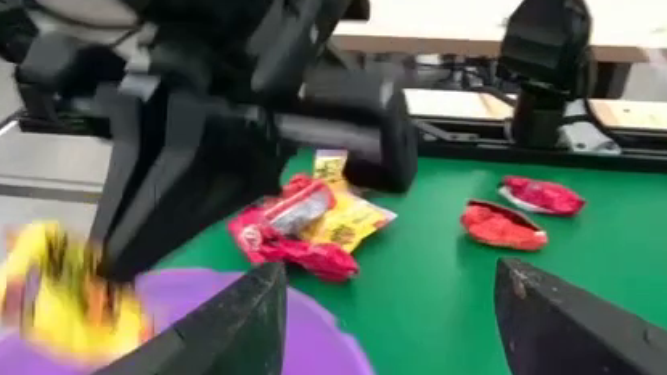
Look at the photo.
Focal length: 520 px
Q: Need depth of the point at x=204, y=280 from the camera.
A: 10.1 in.
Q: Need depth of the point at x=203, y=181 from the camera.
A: 7.8 in.
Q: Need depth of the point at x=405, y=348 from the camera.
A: 14.8 in.
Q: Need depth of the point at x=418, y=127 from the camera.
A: 23.6 in.
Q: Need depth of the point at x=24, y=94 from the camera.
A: 25.6 in.
